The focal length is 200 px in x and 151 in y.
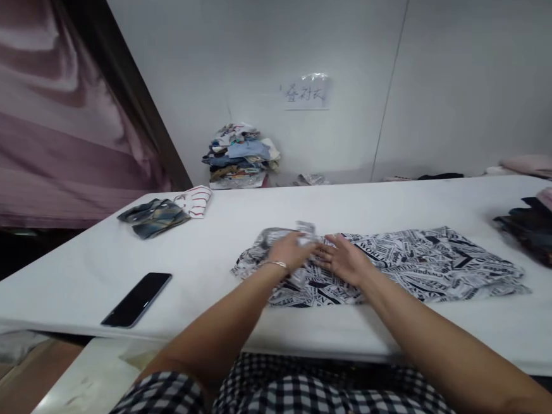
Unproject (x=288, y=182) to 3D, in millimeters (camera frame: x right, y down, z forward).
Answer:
(106, -279, 1709)

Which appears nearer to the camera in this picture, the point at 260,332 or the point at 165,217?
the point at 260,332

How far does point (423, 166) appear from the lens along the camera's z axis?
157.9 centimetres

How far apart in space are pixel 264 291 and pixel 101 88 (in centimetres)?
204.9

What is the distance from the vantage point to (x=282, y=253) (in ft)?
1.226

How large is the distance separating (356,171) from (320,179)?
0.296 metres

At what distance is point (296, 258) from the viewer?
0.365 meters

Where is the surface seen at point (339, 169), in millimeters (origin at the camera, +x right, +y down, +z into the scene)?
(503, -390, 1574)

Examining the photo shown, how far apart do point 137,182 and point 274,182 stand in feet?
3.519

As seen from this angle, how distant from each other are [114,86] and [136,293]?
6.660 ft

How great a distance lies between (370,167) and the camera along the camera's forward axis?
156.6cm

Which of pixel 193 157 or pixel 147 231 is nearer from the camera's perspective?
pixel 147 231

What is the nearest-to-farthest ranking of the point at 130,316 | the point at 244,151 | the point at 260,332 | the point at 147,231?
the point at 260,332, the point at 130,316, the point at 147,231, the point at 244,151

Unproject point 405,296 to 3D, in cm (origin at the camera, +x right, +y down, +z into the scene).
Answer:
(20.5, 18.9, 30.7)

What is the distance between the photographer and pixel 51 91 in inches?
42.33

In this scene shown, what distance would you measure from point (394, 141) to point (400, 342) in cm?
161.5

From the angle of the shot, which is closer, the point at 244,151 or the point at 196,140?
the point at 244,151

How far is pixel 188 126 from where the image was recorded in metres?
1.482

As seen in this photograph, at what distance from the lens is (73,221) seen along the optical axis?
3.954 ft

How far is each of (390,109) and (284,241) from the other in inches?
58.85

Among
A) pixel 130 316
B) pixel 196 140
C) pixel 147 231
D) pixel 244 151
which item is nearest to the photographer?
pixel 130 316

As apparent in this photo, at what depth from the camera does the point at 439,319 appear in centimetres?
27.7

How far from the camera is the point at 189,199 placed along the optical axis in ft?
2.994
